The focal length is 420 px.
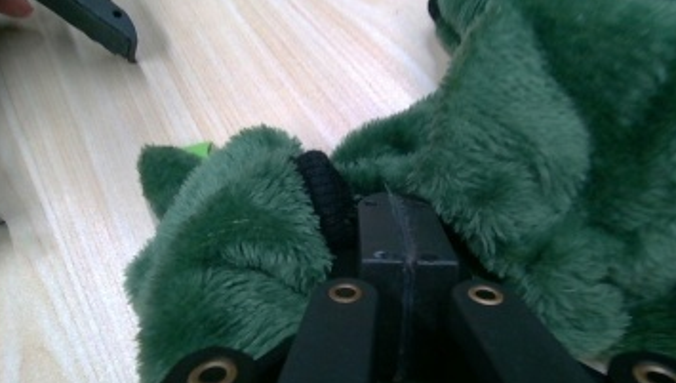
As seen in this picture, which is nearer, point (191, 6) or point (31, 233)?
point (31, 233)

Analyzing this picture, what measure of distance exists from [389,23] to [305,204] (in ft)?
0.359

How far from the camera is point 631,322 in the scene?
3.36 inches

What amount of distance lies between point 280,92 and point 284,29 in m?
0.033

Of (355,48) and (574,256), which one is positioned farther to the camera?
(355,48)

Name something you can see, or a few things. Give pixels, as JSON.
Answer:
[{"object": "black ribbed cord", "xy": [328, 191]}]

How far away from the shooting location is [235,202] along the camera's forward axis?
88 millimetres

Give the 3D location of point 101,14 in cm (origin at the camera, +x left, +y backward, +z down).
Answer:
(8.9, -15.9, -6.7)

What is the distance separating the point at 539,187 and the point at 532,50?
0.108ft

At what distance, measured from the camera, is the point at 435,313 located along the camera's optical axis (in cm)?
7.5

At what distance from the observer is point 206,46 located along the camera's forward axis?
179 millimetres

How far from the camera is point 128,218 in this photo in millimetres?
148

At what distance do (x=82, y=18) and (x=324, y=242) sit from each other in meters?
0.147

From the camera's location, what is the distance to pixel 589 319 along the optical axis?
92 mm

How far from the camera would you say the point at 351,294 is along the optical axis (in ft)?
0.231

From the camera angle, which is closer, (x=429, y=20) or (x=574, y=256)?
(x=574, y=256)

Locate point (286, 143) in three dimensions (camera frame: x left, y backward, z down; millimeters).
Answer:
(12, -100, -11)

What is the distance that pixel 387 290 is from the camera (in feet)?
0.246
